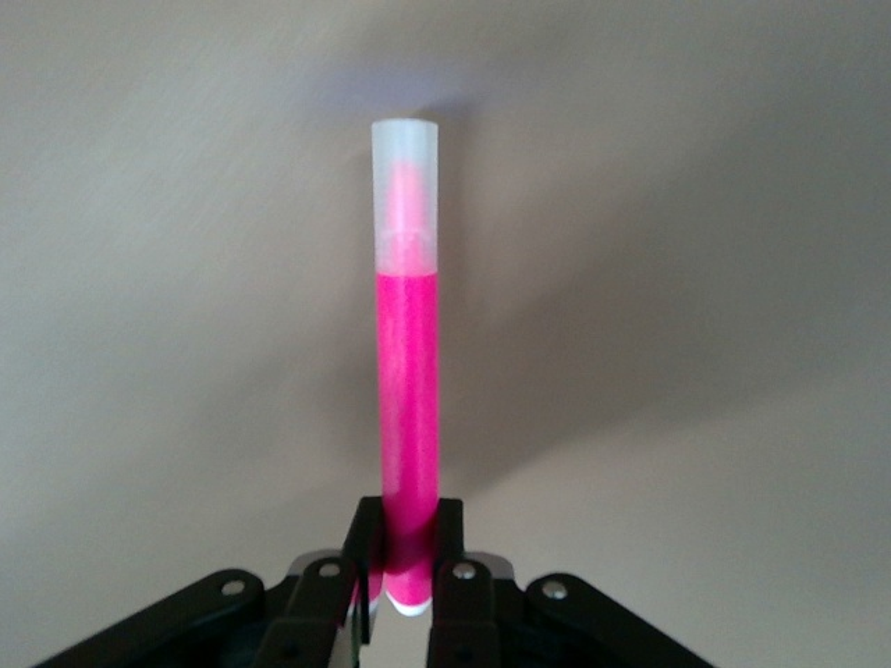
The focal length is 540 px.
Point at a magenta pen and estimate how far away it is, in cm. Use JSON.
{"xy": [409, 404], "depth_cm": 13.2}
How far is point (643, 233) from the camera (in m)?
0.155
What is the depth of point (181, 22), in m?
0.132
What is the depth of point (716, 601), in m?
0.215
